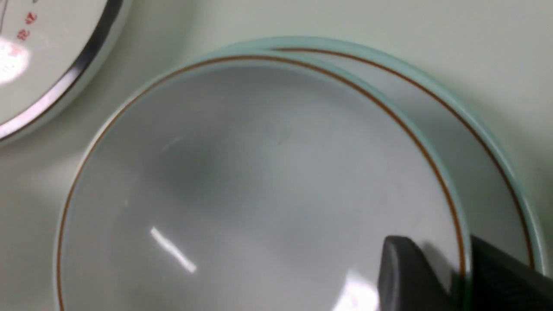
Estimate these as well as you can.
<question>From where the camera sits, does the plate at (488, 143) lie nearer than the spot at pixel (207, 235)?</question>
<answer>yes</answer>
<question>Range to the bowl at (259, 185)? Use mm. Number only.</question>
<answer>160</answer>
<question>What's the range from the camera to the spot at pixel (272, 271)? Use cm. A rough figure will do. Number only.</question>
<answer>16</answer>
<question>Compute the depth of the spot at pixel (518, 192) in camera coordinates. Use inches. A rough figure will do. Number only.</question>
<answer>6</answer>
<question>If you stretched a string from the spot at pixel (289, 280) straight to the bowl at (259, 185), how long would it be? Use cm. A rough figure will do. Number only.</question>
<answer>4</answer>
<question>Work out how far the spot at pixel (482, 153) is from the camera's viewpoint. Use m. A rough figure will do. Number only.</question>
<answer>0.15</answer>
